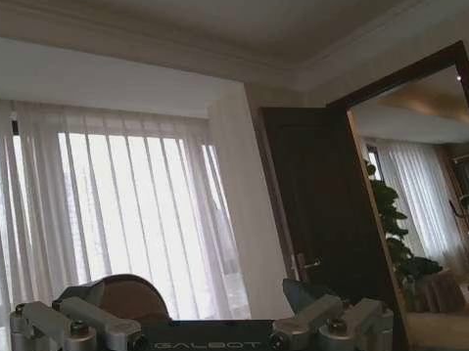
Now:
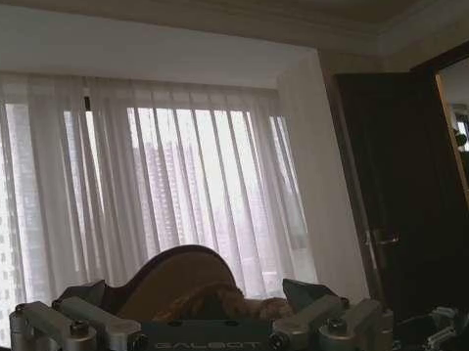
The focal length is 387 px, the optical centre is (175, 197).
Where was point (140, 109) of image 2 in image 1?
[71, 135]
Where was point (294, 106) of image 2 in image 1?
[223, 135]
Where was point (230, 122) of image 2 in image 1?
[163, 150]
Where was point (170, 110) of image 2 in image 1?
[103, 137]
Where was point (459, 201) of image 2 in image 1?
[371, 225]
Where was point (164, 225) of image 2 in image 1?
[95, 254]
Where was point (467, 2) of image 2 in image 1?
[369, 49]
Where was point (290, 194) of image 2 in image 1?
[222, 219]
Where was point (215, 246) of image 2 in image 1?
[148, 275]
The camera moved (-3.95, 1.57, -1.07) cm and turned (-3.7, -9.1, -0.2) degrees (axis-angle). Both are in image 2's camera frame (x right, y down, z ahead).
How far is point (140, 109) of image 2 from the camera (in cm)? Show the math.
In image 1: (71, 135)
Lens distortion: small
Without the rotation = (71, 135) rotated by (3.7, 9.1, 0.2) degrees = (134, 111)
Parallax in x = 134 - 140 = -6 px, too small to triangulate
Estimated depth ≈ 292.2 cm
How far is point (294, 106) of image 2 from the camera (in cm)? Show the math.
In image 1: (223, 135)
Lens distortion: small
Without the rotation = (223, 135) rotated by (3.7, 9.1, 0.2) degrees = (289, 107)
Parallax in x = 289 - 294 = -5 px, too small to triangulate
Estimated depth ≈ 278.0 cm
